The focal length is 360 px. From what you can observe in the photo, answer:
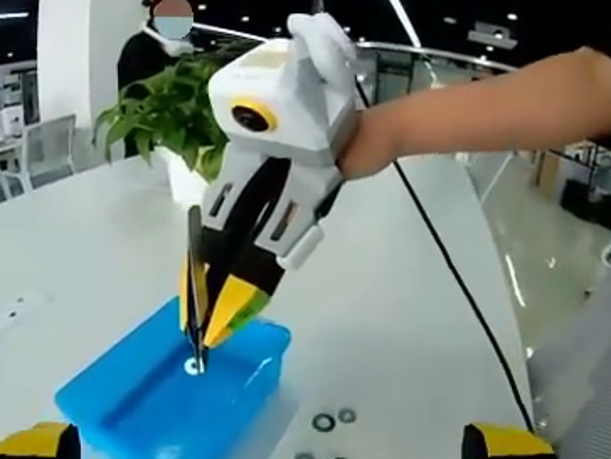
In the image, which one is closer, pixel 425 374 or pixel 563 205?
pixel 425 374

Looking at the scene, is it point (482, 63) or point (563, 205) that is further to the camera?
point (482, 63)

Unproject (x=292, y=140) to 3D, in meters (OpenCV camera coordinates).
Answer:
(-0.007, -0.050, 0.195)

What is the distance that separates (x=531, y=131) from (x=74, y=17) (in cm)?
350.8

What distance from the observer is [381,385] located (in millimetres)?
303

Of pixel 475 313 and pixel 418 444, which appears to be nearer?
pixel 418 444

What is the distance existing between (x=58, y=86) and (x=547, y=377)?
3.776m

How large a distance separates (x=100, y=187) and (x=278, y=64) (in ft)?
2.802

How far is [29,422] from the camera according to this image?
200 mm

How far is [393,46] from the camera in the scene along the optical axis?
552.2 centimetres

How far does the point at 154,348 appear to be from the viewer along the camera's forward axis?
0.287 meters

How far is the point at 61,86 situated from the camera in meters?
2.566

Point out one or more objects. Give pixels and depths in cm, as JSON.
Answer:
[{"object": "tweezers", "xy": [197, 296], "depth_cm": 20.6}]

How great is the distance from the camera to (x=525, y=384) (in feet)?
0.994

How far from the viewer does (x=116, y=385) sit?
0.243 m

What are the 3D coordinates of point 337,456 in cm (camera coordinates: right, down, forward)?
(2.8, 17.0, 22.9)

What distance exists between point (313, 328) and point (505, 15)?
5384mm

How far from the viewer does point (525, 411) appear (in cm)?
26.7
